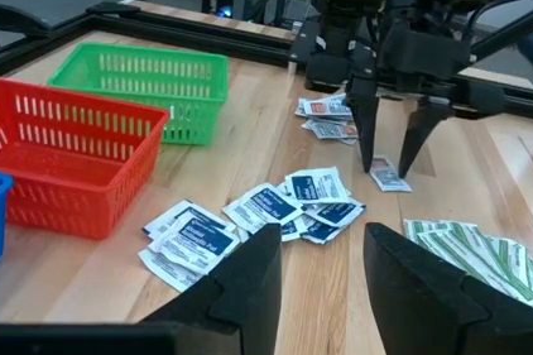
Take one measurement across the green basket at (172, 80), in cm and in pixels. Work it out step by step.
Physical span ~ 15.1 cm
Edge pixels: (48, 82), (224, 102)
Span in the image = sqrt((224 - 48)**2 + (102 - 82)**2) = 177 px
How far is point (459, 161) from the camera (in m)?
0.459
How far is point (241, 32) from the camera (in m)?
0.668
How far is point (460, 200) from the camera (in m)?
0.396
